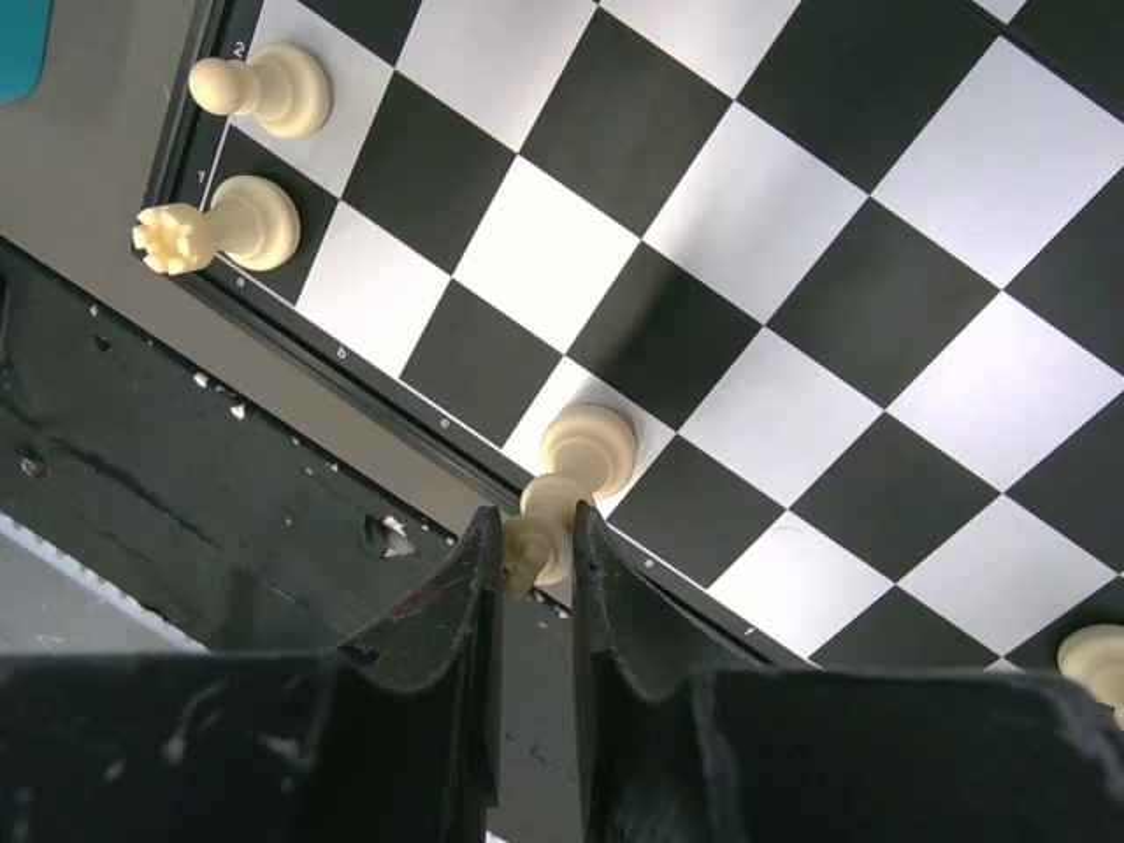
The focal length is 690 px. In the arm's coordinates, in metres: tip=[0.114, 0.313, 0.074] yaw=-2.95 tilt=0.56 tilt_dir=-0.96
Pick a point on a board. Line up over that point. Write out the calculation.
Board: at (826, 255)
Going straight down, the gripper lands at: (553, 504)
Error right in the image ≈ 0.055 m
Error up in the image ≈ 0.053 m
Image right, in the arm's axes = (cos(yaw), sin(yaw)) = (cos(-2.95), sin(-2.95)) = (-0.982, -0.190)
Image up, in the arm's axes = (-sin(yaw), cos(yaw)) = (0.190, -0.982)
Move = error right × image right + error up × image up = 0.055 × (-0.982, -0.190) + 0.053 × (0.190, -0.982) = (-0.044, -0.062) m
Goal = tip + move = (0.114, 0.313) + (-0.044, -0.062) = (0.070, 0.251) m
Length of the move = √((-0.044)² + (-0.062)²) = 0.076 m
Already lined up (within 0.02 m)? 0.076 ≥ 0.02, so no
